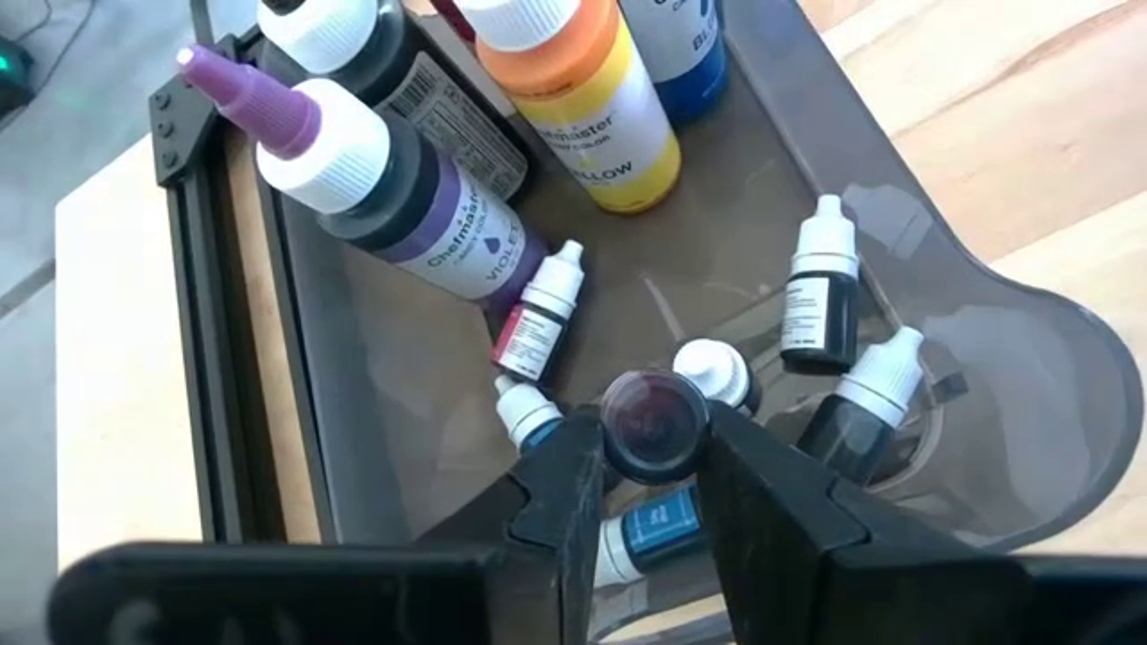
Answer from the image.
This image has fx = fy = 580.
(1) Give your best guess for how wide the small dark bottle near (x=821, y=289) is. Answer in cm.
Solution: 1.8 cm
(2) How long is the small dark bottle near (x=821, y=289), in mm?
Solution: 51 mm
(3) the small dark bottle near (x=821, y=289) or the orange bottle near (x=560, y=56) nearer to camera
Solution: the orange bottle
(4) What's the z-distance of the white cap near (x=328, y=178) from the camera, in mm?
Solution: 131 mm
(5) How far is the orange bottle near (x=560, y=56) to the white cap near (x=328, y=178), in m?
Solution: 0.059 m
